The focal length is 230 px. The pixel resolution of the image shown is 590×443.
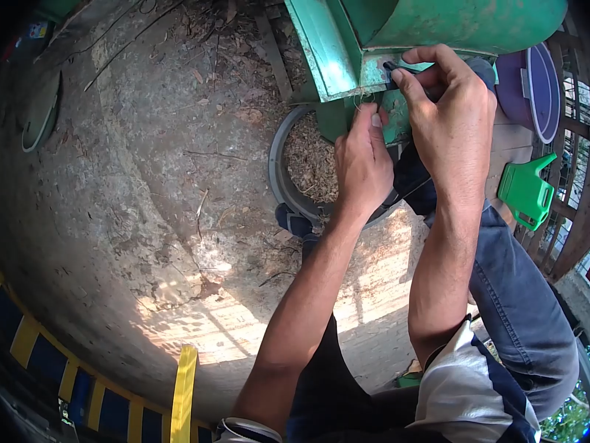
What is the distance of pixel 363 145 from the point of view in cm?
23.4

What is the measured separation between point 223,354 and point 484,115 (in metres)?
2.133

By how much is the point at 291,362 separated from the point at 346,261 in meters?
0.165

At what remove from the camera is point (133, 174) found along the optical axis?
867 millimetres

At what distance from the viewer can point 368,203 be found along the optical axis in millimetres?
256

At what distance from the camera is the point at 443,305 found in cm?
20.9

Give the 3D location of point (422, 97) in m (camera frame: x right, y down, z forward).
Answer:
(0.106, -0.105, 0.148)

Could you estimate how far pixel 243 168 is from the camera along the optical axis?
0.940m

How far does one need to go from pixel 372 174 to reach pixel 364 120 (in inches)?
2.47

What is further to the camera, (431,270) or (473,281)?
(473,281)

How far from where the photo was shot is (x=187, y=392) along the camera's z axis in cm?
117.4

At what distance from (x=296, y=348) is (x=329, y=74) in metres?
0.330

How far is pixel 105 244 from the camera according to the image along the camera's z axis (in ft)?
3.302

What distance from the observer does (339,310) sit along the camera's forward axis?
1504 millimetres

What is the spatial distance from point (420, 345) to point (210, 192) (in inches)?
37.83

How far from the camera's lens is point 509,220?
796 mm

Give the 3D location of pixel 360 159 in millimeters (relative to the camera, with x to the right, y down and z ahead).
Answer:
(72, -69, 237)

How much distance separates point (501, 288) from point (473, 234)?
0.443ft

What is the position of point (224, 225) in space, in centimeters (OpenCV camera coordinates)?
(-34.4, 2.0, 106.2)
